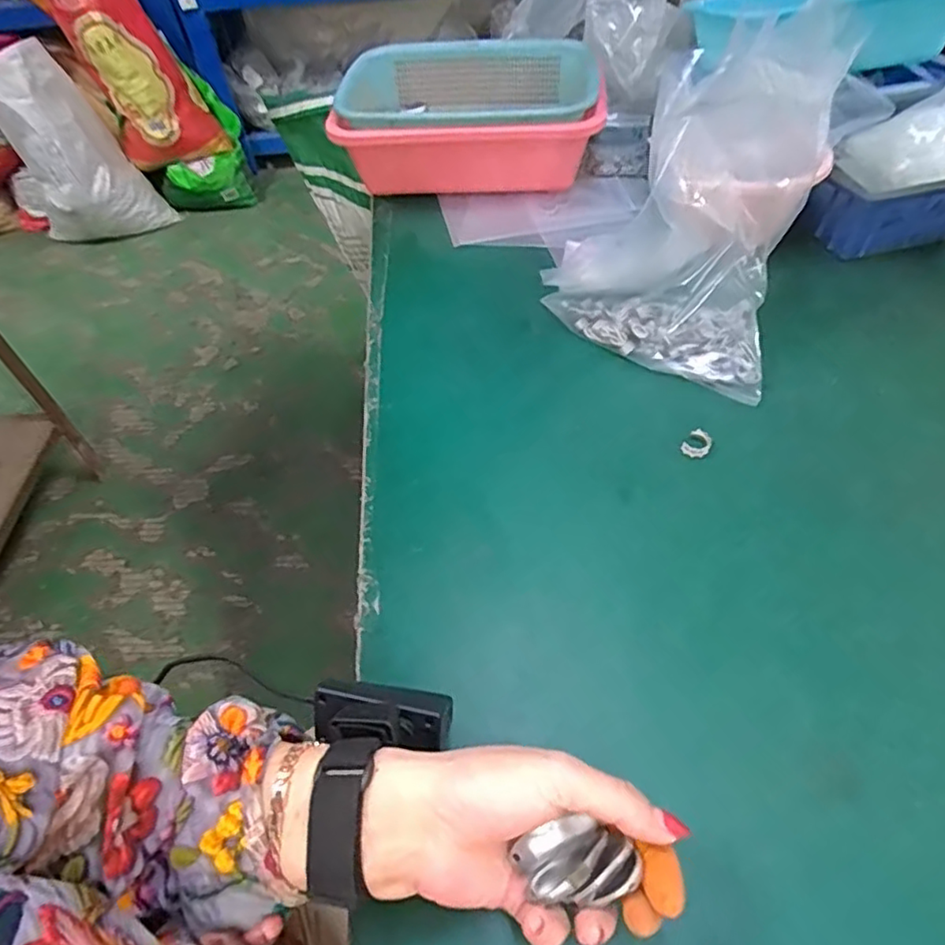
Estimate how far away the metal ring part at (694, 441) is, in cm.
48.0
